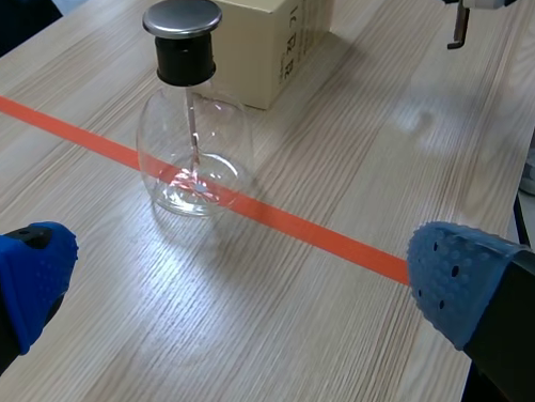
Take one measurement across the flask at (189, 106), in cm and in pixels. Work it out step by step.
Real size ≈ 7.2 cm
Edge pixels: (145, 106), (241, 106)
Size in the image = 241 − 145 = 96 px
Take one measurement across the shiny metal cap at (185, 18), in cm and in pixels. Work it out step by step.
Real size ≈ 4.7 cm
Edge pixels: (143, 18), (221, 18)
Size in the image = 221 − 143 = 78 px
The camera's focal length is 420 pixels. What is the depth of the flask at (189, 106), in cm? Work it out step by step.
Depth = focal length × real size / size in the image = 420 × 7.2 / 96 = 31.5 cm
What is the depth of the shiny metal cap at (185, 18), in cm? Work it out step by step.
Depth = focal length × real size / size in the image = 420 × 4.7 / 78 = 25.3 cm
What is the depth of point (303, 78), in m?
0.461
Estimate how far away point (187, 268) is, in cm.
32.5
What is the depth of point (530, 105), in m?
0.404
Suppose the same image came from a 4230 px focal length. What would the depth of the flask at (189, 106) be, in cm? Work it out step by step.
Depth = focal length × real size / size in the image = 4230 × 7.2 / 96 = 317.2 cm
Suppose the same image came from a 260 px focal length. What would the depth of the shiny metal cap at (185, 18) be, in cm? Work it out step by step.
Depth = focal length × real size / size in the image = 260 × 4.7 / 78 = 15.7 cm
